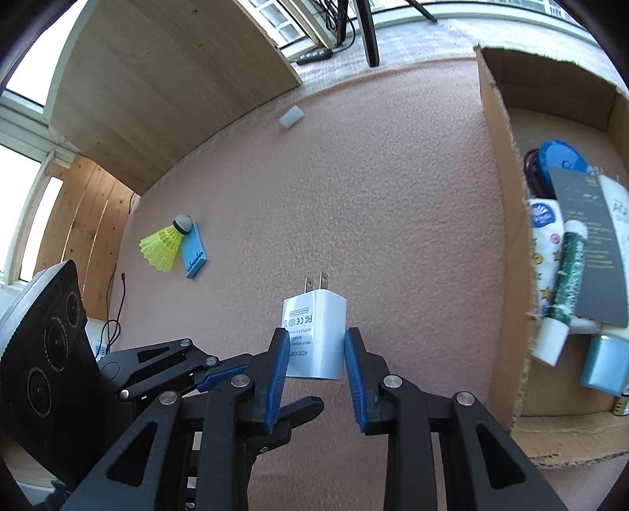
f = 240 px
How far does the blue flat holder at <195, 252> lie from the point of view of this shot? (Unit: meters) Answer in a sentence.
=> From the lens, the blue flat holder at <195, 252> is about 0.279 m away.
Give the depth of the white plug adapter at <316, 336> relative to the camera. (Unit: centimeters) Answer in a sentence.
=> The estimated depth of the white plug adapter at <316, 336> from the camera is 11.4 cm.
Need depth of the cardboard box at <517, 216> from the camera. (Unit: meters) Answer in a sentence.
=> The cardboard box at <517, 216> sits 0.086 m from the camera.
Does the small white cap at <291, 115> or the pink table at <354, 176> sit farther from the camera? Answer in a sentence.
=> Comparing the small white cap at <291, 115> with the pink table at <354, 176>, the object at greater depth is the small white cap.
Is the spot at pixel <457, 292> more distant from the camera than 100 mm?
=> yes
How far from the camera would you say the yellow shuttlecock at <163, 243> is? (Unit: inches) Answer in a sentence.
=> The depth of the yellow shuttlecock at <163, 243> is 10.8 in.
